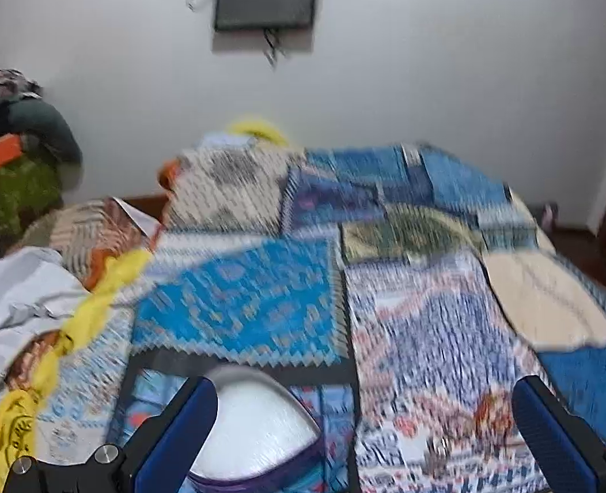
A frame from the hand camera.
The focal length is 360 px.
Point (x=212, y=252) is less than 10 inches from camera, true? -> No.
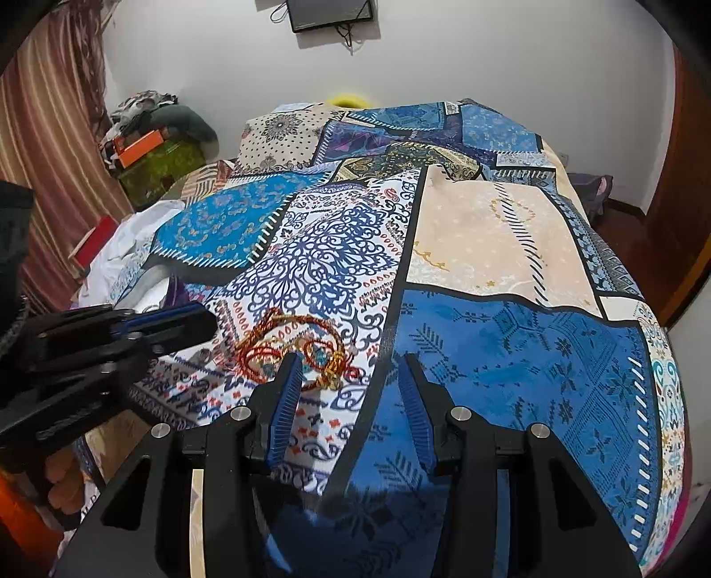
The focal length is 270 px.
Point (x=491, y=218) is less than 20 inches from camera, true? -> Yes.
